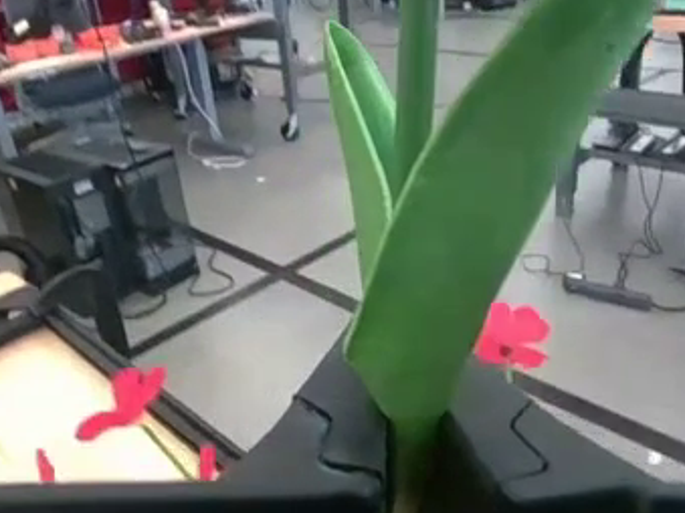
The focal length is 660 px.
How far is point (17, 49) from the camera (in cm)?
292.1
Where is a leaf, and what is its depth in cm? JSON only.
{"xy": [479, 182], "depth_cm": 7.1}
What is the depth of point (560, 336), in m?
1.972
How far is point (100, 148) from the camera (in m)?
2.424
